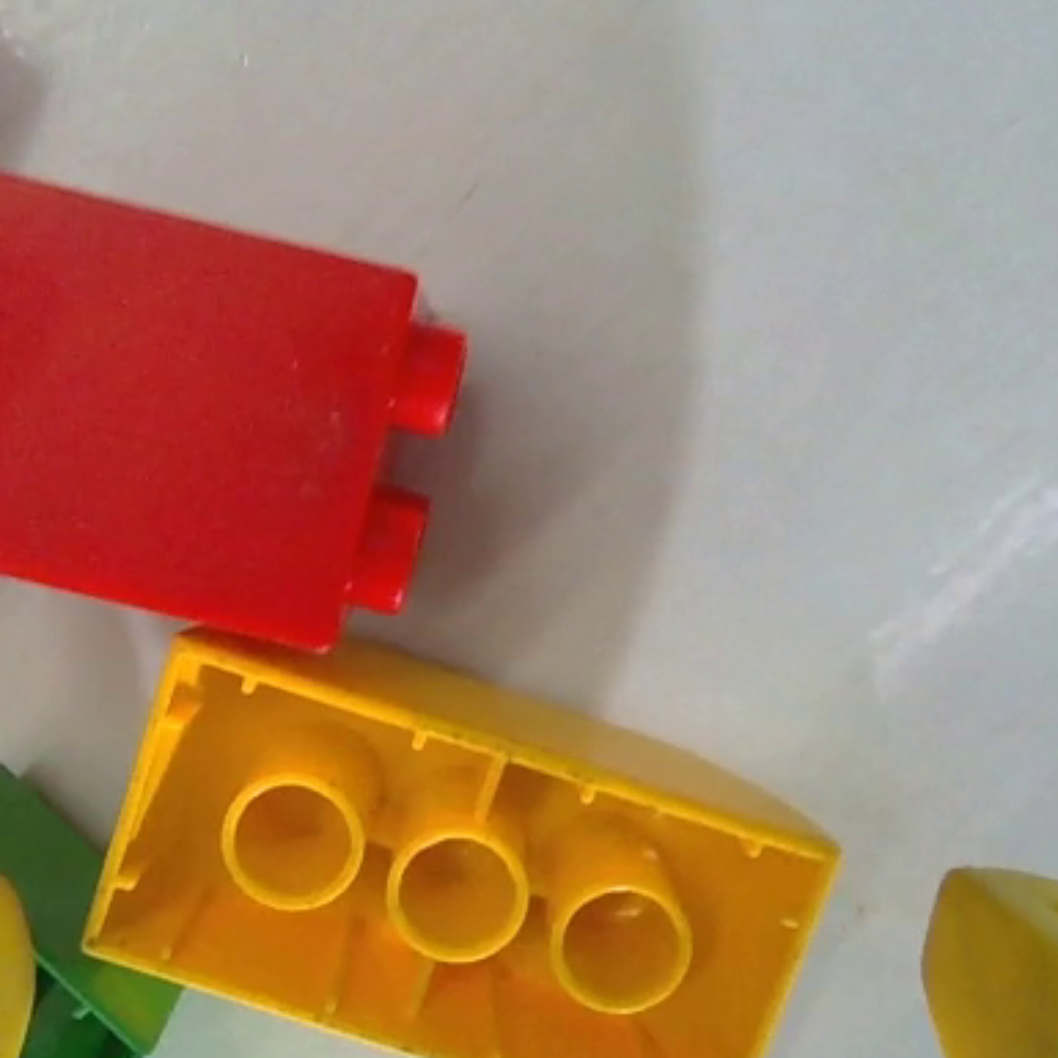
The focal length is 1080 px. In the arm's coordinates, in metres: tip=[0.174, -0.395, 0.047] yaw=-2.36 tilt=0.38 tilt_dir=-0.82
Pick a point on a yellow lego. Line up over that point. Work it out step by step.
Yellow lego: pixel (391, 850)
Spot straight below the gripper: (474, 899)
Offset right in the image ≈ -0.008 m
Offset up in the image ≈ 0.004 m
Image right, in the arm's axes = (cos(yaw), sin(yaw)) = (cos(-2.36), sin(-2.36)) = (-0.710, -0.704)
Image up, in the arm's axes = (-sin(yaw), cos(yaw)) = (0.704, -0.710)
Move = offset right × image right + offset up × image up = -0.008 × (-0.710, -0.704) + 0.004 × (0.704, -0.710) = (0.008, 0.003) m
Target = tip + move = (0.174, -0.395) + (0.008, 0.003) = (0.182, -0.392) m
Length of the move = √(0.008² + 0.003²) = 0.009 m
Lined up to begin with (within 0.02 m)? 0.009 < 0.02, so yes
